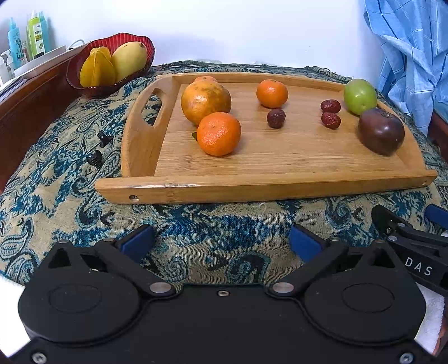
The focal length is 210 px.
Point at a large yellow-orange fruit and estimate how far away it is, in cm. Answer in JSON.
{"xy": [206, 101], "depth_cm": 19.4}
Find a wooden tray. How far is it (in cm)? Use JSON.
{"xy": [280, 168], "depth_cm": 18.4}
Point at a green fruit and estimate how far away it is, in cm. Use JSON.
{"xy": [360, 97], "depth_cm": 24.2}
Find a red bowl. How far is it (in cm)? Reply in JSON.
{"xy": [73, 72], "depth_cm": 33.9}
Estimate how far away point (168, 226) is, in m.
0.148
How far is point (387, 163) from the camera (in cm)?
19.4
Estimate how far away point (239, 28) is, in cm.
50.3
